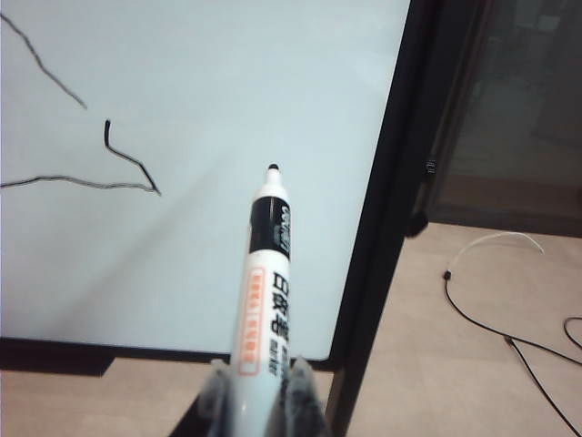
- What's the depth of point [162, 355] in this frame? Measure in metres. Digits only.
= 0.445
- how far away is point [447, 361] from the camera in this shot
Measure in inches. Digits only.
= 53.8
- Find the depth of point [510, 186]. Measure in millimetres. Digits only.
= 2139
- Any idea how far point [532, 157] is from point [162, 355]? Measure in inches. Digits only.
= 84.4
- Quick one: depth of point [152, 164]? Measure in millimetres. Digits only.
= 327
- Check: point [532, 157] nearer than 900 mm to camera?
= No.
